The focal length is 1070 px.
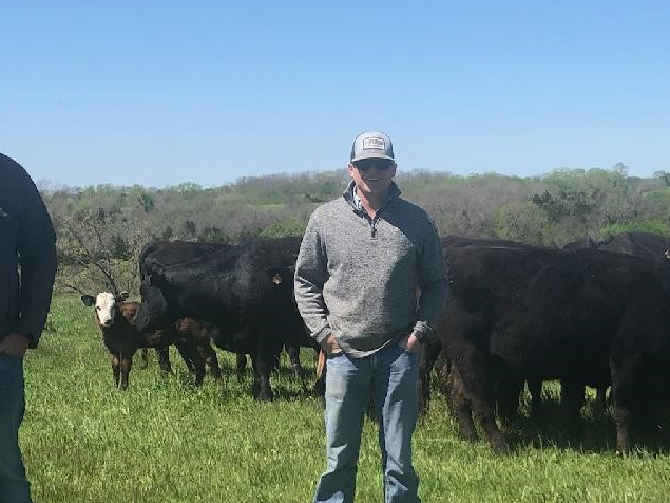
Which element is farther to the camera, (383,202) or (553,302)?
(553,302)

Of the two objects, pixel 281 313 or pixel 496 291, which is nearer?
pixel 496 291

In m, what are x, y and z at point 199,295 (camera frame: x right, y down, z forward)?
(-1.94, 0.64, 15.64)

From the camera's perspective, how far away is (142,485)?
893 centimetres

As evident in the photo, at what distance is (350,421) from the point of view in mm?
5913

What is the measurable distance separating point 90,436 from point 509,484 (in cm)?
499

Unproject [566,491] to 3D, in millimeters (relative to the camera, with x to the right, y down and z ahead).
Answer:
(1748, 1816, 7893)

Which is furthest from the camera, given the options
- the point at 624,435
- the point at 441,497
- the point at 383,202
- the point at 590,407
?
the point at 590,407

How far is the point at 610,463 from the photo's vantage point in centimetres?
937

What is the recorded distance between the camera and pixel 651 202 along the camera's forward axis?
6985cm

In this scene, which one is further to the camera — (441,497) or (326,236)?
(441,497)

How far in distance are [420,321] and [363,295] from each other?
14.5 inches

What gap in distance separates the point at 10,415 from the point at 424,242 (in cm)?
238

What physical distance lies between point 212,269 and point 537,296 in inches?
245

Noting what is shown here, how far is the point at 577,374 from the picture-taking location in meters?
10.9

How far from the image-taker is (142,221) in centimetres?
4539

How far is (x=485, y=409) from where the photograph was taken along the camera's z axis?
423 inches

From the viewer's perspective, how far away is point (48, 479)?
30.5 feet

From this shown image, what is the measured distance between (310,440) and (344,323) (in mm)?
5383

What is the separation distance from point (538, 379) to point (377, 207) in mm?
6082

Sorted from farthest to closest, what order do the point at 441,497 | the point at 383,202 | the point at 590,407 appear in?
the point at 590,407 → the point at 441,497 → the point at 383,202

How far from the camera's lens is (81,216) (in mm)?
36036

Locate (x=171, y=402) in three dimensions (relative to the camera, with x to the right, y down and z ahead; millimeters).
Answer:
(-2064, 1912, 13674)
